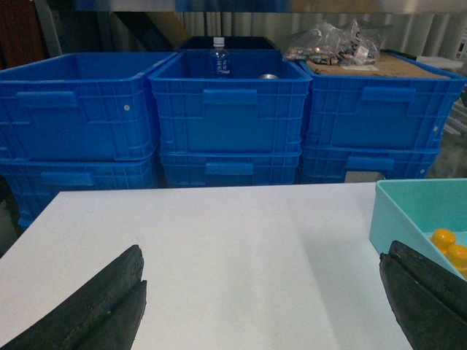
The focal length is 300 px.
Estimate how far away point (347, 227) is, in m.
0.502
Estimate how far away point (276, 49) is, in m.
0.954
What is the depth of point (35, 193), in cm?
63.0
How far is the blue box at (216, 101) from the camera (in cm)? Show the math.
True span: about 28.7 cm
Edges: (157, 101), (303, 101)
Apparent span = 303 - 157 = 146 px
Distance from the camera = focal length * true span / apparent span = 300 * 28.7 / 146 = 59.0 cm
